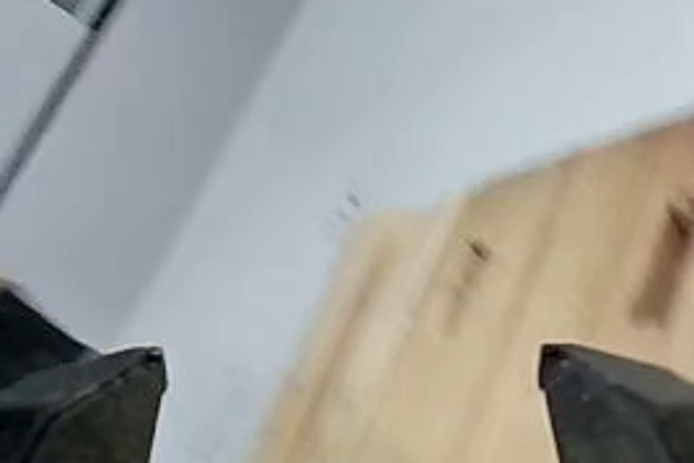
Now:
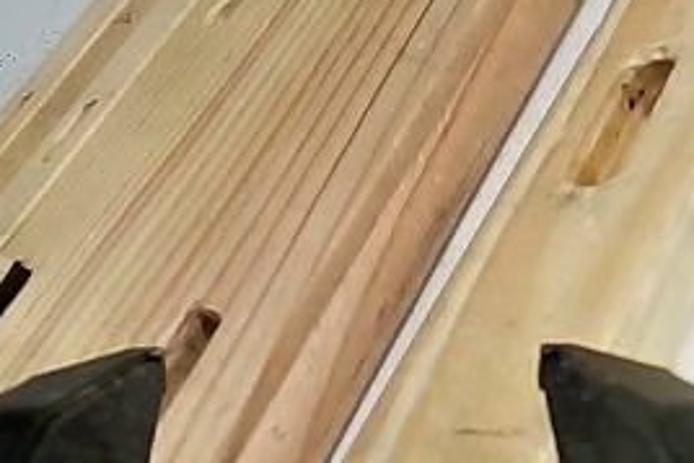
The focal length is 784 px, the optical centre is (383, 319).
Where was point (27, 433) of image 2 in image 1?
on the gripper
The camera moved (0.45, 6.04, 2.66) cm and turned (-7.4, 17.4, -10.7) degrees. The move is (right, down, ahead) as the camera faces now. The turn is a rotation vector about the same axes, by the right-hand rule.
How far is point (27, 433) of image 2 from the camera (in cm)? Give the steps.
In image 1: it moves with the camera, so can't triangulate
Estimated depth ≈ 7.0 cm
